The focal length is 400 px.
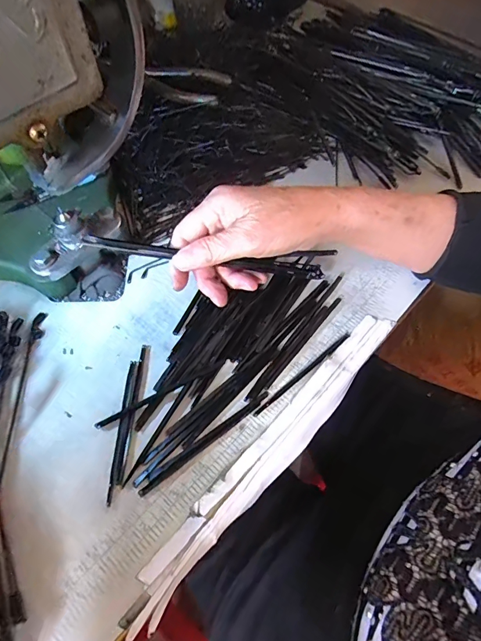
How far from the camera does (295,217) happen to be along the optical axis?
0.265 m

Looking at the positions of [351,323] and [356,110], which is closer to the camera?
[351,323]

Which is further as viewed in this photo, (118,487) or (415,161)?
(415,161)

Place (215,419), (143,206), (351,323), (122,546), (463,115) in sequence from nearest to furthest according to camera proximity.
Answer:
(122,546) < (215,419) < (351,323) < (143,206) < (463,115)

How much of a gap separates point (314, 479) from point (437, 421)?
16.1cm

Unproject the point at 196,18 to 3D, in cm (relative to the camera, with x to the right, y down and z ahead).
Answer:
(-5.3, -36.0, 47.7)

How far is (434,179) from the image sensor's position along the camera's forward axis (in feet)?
1.310

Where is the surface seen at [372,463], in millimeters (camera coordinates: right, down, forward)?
(161, 173, 487)

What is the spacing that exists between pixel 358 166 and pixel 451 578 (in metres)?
0.345

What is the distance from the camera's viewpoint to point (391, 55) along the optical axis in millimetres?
433

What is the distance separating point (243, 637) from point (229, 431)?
0.227m

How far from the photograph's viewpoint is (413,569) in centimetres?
23.2

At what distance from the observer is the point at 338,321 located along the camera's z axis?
1.061 ft

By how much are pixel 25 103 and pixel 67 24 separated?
42 mm

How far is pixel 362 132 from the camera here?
39.4 cm

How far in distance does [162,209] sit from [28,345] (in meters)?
0.165

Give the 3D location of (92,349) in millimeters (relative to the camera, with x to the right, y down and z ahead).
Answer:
(-114, 22, 310)

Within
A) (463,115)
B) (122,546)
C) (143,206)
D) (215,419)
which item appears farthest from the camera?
(463,115)

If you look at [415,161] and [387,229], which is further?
[415,161]

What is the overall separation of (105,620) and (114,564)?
1.09 inches

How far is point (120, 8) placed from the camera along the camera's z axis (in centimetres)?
22.3

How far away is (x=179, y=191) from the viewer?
1.241ft

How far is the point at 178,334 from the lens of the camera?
0.315 meters
